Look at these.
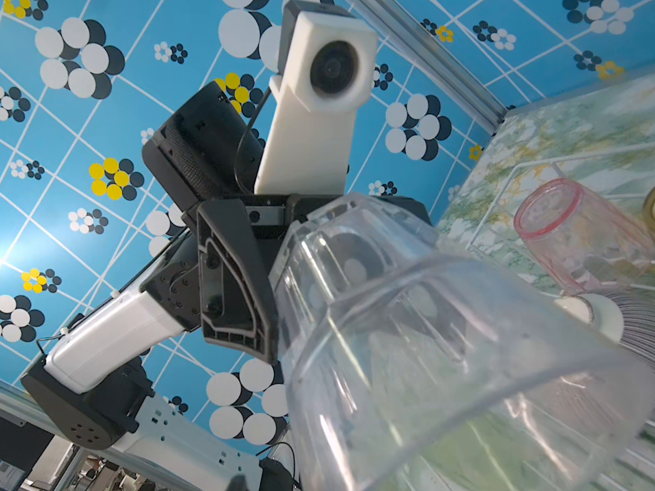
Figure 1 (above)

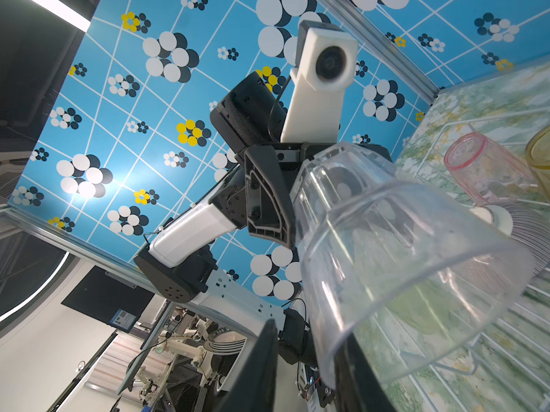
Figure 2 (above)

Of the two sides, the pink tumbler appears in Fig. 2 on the right.
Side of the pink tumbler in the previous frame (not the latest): right.
